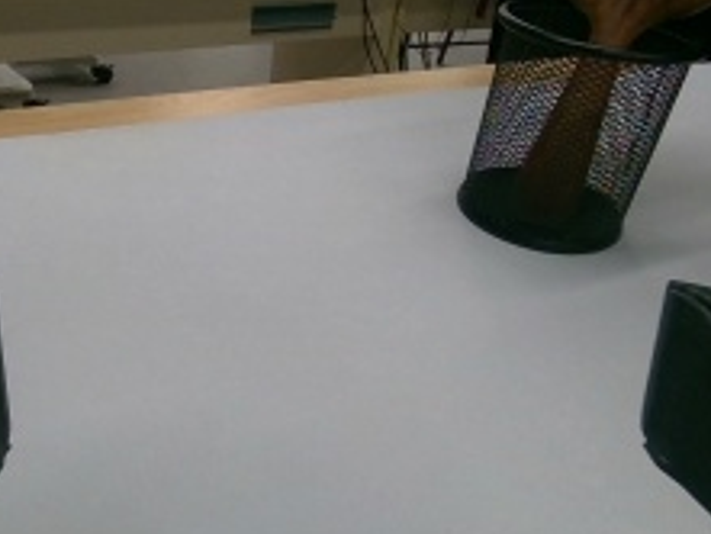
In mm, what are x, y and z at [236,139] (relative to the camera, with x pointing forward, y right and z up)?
(411, -72, 76)

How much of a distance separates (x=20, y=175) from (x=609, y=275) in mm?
291

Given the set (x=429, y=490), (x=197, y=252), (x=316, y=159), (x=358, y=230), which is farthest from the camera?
(x=316, y=159)

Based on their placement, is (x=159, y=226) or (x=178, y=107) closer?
(x=159, y=226)

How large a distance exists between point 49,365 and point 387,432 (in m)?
0.118

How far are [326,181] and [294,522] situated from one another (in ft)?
0.719

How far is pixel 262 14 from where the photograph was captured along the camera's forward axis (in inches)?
60.04

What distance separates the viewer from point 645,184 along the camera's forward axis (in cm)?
43.7

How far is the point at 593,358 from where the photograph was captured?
0.286 metres

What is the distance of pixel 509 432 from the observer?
0.243 metres

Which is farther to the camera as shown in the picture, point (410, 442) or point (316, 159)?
point (316, 159)

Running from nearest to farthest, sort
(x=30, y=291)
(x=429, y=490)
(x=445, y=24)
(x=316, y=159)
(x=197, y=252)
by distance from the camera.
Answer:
(x=429, y=490), (x=30, y=291), (x=197, y=252), (x=316, y=159), (x=445, y=24)

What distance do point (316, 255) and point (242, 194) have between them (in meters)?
0.064

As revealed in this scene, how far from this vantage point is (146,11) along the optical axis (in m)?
1.383

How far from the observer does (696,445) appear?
93 mm

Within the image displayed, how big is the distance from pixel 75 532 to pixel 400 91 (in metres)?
0.460

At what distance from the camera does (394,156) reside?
0.421 meters

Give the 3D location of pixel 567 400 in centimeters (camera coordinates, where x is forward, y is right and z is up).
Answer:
(26.2, 7.4, -4.8)

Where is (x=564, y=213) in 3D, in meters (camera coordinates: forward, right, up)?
(0.342, 0.095, 0.025)

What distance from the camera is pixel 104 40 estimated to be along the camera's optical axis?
1.367 m

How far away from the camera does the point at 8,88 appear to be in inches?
66.08

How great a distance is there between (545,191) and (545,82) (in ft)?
0.164

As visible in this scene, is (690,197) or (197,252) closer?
(197,252)
